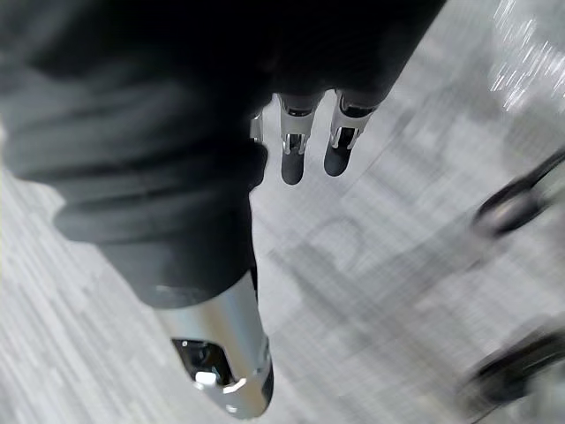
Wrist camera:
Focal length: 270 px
Depth estimate for pixel (358, 117), please. Round it.

5 inches.

distance from camera to pixel (376, 187)? Round it.

20 inches.

Is it the case that pixel (140, 286) lies farther from the camera than pixel (347, 367)? Yes or no?

No.

which one closer to camera, pixel (300, 266) or pixel (116, 403)?

Pixel (300, 266).

Looking at this photo, what's the depth of pixel (363, 272)? Round it.

21 inches.

How far from pixel (376, 187) is pixel (300, 266)? Round it.

9 inches.

